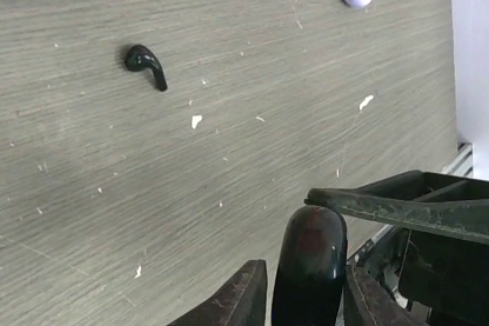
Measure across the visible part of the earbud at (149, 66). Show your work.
Physical size ≈ 2.4 cm
Opposite edges: (127, 51), (164, 76)
Size in pixels = √((164 − 127)² + (76 − 51)²) = 45 px
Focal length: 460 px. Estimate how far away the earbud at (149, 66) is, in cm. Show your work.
Distance from the camera = focal length × physical size ÷ size in pixels = 460 × 2.4 ÷ 45 = 24.5 cm
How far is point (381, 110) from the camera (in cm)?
52.2
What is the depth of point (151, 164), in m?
0.29
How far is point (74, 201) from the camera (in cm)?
25.0
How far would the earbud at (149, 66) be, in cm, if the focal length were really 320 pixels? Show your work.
Distance from the camera = focal length × physical size ÷ size in pixels = 320 × 2.4 ÷ 45 = 17.1 cm
